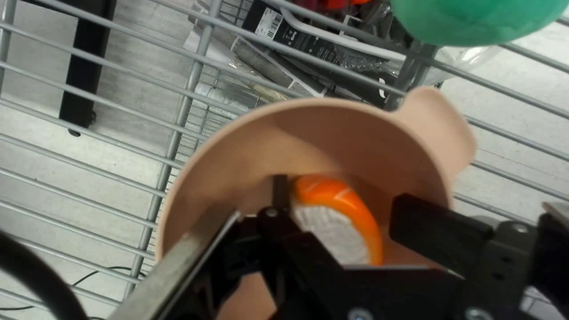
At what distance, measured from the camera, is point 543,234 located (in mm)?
111

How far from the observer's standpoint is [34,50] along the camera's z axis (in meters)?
0.843

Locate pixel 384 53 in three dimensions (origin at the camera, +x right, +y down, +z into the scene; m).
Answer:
(0.180, -0.197, 0.594)

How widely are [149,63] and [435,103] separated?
852 mm

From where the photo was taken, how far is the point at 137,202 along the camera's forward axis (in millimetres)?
933

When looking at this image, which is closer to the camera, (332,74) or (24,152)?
(332,74)

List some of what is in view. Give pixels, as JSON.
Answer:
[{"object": "bowl", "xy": [311, 103]}]

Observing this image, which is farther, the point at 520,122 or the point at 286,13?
the point at 520,122

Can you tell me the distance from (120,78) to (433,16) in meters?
0.889

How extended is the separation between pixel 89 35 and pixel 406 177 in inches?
33.43

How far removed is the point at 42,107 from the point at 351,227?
39.72 inches

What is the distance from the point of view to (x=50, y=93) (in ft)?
2.842

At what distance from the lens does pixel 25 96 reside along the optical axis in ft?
2.849

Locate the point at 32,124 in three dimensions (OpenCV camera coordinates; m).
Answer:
(-0.685, -0.099, 0.885)

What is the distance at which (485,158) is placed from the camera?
2.870 ft

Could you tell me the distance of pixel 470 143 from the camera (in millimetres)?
146

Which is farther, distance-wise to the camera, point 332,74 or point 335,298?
point 332,74

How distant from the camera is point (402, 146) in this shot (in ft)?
0.470
